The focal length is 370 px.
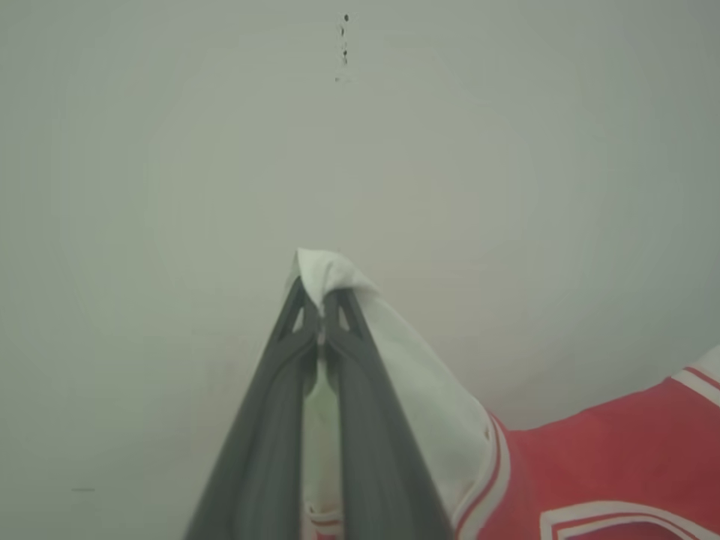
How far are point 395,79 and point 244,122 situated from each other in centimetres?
13.5

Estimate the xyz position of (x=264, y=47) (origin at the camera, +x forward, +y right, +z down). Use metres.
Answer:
(0.277, -0.075, -0.176)

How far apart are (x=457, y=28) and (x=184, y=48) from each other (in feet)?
0.820

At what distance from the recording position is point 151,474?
0.981 ft

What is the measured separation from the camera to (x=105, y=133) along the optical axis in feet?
0.831

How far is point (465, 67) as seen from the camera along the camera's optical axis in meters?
0.342

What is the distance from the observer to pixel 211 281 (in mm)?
290

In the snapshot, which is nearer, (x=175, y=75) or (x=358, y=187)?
(x=175, y=75)

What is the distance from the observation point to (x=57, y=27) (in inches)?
9.32

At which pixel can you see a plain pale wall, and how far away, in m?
(81, 187), 0.252 m

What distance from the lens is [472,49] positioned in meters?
0.348

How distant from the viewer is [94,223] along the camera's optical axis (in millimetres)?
258

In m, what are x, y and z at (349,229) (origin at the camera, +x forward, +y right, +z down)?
(0.324, -0.009, -0.036)

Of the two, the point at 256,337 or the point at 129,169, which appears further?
the point at 256,337

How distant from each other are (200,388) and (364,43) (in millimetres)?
323

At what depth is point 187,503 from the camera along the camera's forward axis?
312 millimetres

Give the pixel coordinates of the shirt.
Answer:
(643, 442)

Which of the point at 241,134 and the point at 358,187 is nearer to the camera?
the point at 241,134

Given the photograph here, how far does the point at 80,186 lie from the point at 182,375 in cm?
16.6
